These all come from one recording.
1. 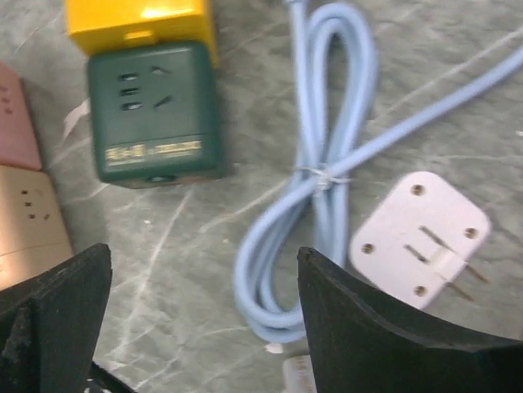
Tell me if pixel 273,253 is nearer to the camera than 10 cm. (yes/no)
No.
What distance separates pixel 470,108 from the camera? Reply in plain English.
By my estimate, pixel 470,108 is 23.3 cm from the camera.
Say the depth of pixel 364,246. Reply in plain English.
Along the camera's viewing axis, pixel 364,246 is 22.2 cm out.
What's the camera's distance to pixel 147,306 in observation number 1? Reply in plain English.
Relative to the camera, pixel 147,306 in observation number 1 sits at a depth of 23.0 cm.
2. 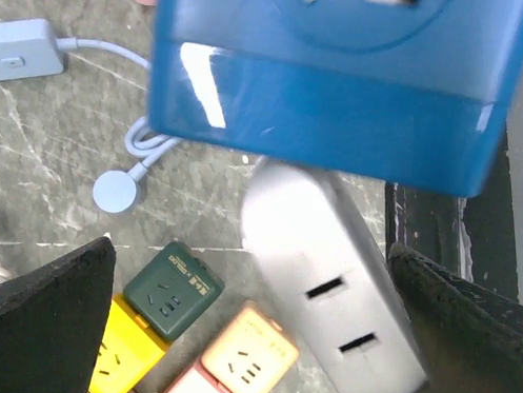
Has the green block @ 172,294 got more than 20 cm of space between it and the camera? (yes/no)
Yes.
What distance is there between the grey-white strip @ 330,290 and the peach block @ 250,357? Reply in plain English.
The peach block @ 250,357 lies at a distance from the grey-white strip @ 330,290 of about 28.4 cm.
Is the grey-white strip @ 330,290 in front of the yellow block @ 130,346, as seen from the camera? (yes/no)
Yes.
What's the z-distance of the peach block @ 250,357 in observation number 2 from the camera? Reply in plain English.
In camera coordinates, the peach block @ 250,357 in observation number 2 has a depth of 34.4 cm.
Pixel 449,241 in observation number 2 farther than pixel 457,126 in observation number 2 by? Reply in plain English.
Depth-wise, pixel 449,241 in observation number 2 exceeds pixel 457,126 in observation number 2 by 35.6 cm.
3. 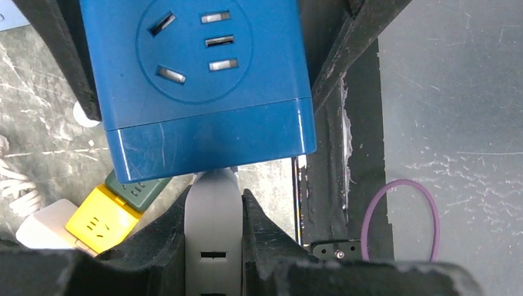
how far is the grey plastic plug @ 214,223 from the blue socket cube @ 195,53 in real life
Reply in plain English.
The Euclidean distance from the blue socket cube @ 195,53 to the grey plastic plug @ 214,223 measures 4.6 cm.
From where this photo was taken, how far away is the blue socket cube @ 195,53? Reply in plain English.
The scene depth at the blue socket cube @ 195,53 is 8.8 cm.
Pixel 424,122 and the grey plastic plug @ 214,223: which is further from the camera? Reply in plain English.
Between the grey plastic plug @ 214,223 and pixel 424,122, the one that lies farther from the camera is pixel 424,122.
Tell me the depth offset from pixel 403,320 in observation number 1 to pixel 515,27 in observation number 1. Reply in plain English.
Pixel 515,27 in observation number 1 is more remote from the camera than pixel 403,320 in observation number 1 by 15.1 cm.
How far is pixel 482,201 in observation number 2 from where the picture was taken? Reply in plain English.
From the lens, pixel 482,201 in observation number 2 is about 43.1 cm away.
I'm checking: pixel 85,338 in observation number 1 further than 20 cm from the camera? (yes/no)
No.
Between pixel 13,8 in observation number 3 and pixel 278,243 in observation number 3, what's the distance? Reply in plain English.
distance from pixel 13,8 in observation number 3 to pixel 278,243 in observation number 3 is roughly 43.1 cm
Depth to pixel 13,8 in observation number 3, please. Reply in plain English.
Measured from the camera, pixel 13,8 in observation number 3 is 35.3 cm away.
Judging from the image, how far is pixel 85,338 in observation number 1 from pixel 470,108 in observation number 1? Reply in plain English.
The Euclidean distance from pixel 85,338 in observation number 1 to pixel 470,108 in observation number 1 measures 22.4 cm.
